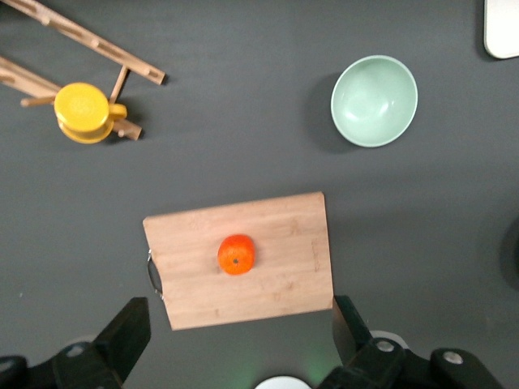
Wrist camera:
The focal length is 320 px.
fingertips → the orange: 37 centimeters
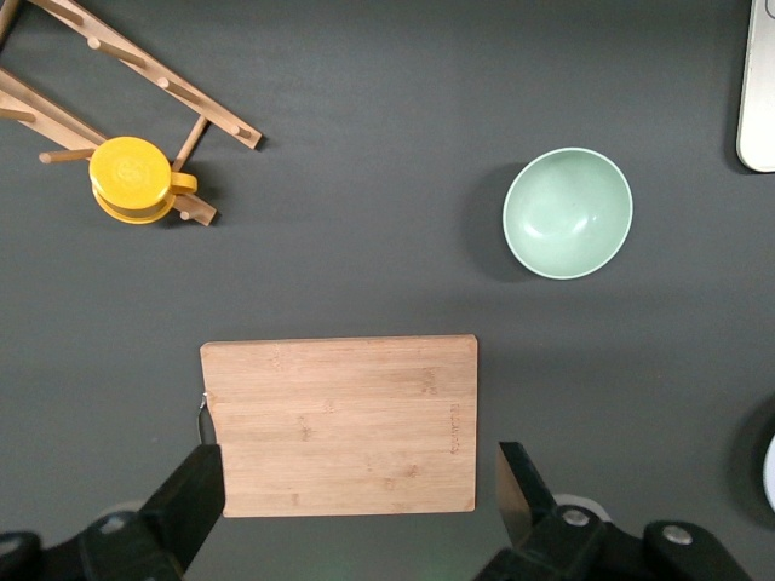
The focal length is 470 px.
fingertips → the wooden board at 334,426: 44 centimeters
